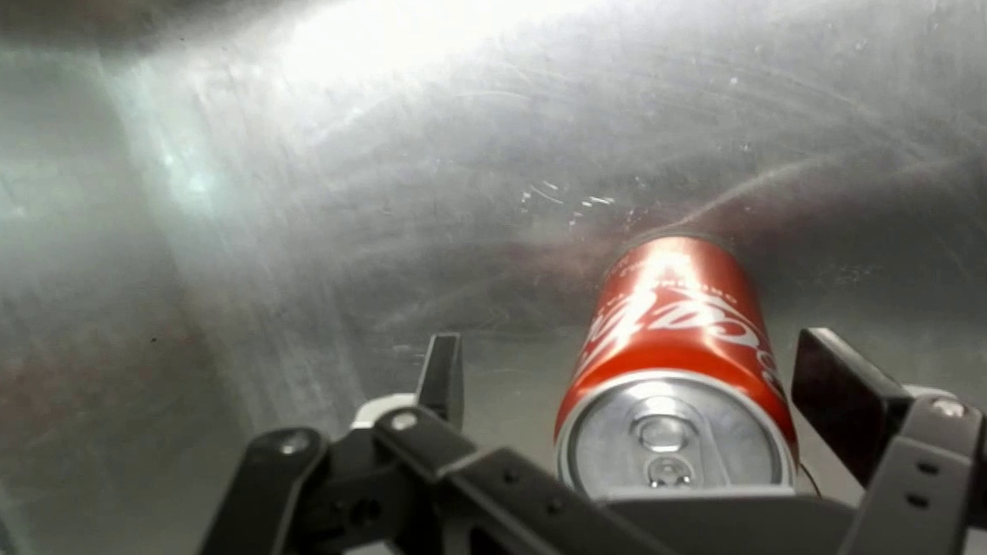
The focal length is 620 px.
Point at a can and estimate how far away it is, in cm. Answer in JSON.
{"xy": [673, 420], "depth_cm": 13.8}
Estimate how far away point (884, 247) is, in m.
0.210
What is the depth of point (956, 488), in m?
0.084
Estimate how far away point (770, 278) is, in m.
0.224
